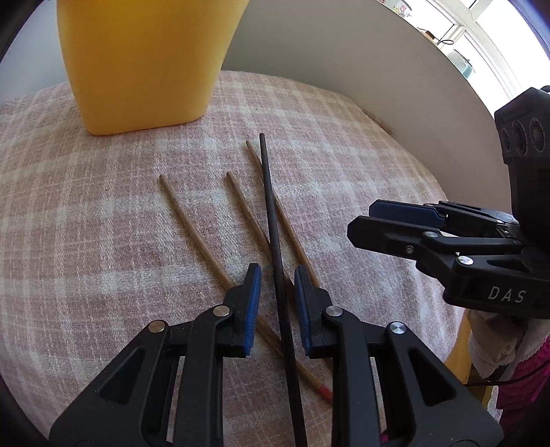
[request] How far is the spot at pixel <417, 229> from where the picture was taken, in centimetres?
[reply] 8.9 cm.
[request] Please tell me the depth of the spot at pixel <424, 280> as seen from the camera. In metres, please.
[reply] 0.177 m.
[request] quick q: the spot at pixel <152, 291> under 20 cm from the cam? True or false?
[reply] True.
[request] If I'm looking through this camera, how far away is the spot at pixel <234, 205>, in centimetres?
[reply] 13.8 cm.
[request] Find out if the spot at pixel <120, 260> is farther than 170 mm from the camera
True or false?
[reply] False.
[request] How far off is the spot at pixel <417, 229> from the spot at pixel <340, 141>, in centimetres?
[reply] 16.0 cm.
